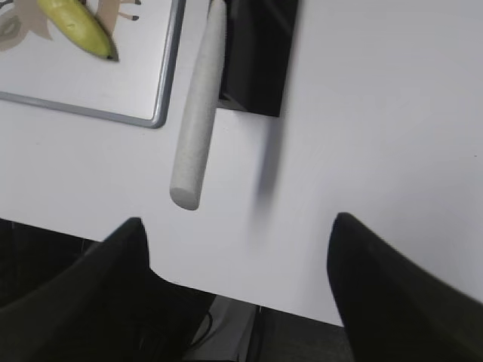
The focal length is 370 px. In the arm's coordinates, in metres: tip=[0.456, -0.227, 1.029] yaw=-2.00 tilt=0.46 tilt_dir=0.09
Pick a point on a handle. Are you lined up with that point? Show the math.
Handle: at (200, 108)
Where the gripper would land: (294, 184)
Gap right in the image ≈ -0.045 m
Gap up in the image ≈ 0.057 m
Image right, in the arm's axes = (cos(yaw), sin(yaw)) = (cos(-2.00), sin(-2.00)) = (-0.416, -0.909)
Image up, in the arm's axes = (-sin(yaw), cos(yaw)) = (0.909, -0.416)
Move = gap right * image right + gap up * image up = -0.045 * (-0.416, -0.909) + 0.057 * (0.909, -0.416) = (0.071, 0.017) m
New position = tip + move = (0.456, -0.227) + (0.071, 0.017) = (0.527, -0.210) m
Length of the move = sqrt(0.071^2 + 0.017^2) = 0.073 m
Lined up (within 0.02 m)? 0.073 >= 0.02, so no
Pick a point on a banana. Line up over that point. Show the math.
Banana: at (71, 16)
Where the gripper would land: (294, 184)
Gap right in the image ≈ -0.202 m
Gap up in the image ≈ 0.158 m
Image right, in the arm's axes = (cos(yaw), sin(yaw)) = (cos(-2.00), sin(-2.00)) = (-0.416, -0.909)
Image up, in the arm's axes = (-sin(yaw), cos(yaw)) = (0.909, -0.416)
Move = gap right * image right + gap up * image up = -0.202 * (-0.416, -0.909) + 0.158 * (0.909, -0.416) = (0.228, 0.118) m
New position = tip + move = (0.456, -0.227) + (0.228, 0.118) = (0.684, -0.109) m
Length of the move = sqrt(0.228^2 + 0.118^2) = 0.257 m
Already lined up (within 0.02 m)? 0.257 >= 0.02, so no
